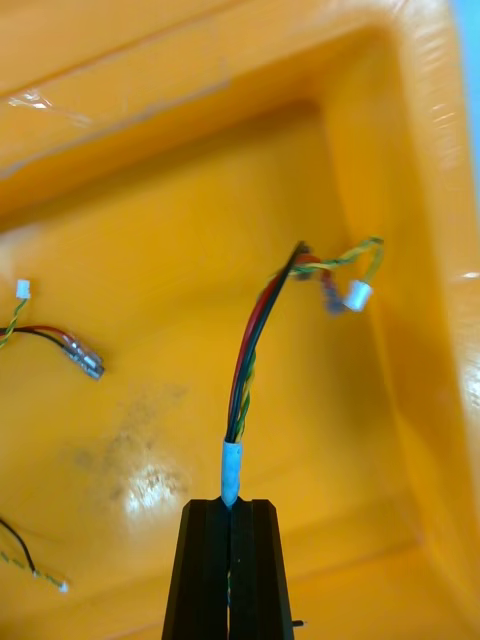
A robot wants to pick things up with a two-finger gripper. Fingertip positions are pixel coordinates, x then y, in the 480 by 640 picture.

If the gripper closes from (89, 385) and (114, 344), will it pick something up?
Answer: Yes

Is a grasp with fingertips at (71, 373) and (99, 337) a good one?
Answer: Yes

